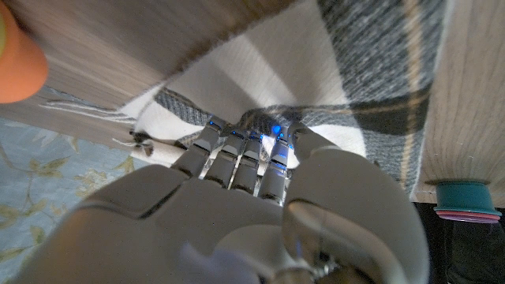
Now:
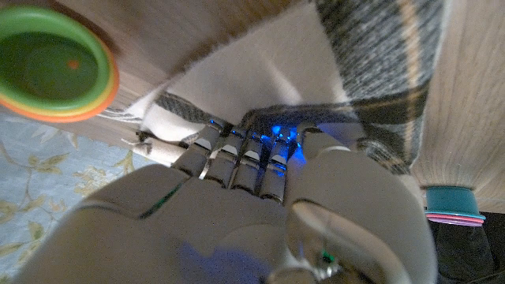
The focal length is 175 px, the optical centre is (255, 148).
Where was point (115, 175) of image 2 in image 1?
hidden
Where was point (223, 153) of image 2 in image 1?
on the gripper
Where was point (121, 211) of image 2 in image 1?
on the gripper
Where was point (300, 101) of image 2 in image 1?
moved
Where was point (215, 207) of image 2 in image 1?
on the gripper
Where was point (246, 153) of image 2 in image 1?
on the gripper
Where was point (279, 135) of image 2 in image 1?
moved
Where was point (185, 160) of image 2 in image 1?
on the gripper
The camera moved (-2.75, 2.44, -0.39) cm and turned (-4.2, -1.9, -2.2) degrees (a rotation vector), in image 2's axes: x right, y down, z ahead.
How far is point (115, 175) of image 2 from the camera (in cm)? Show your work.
Same point in image 1: hidden, so can't triangulate
Estimated depth ~ 42.7 cm
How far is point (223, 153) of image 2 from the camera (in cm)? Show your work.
Same point in image 1: it moves with the camera, so can't triangulate
Estimated depth ~ 11.2 cm
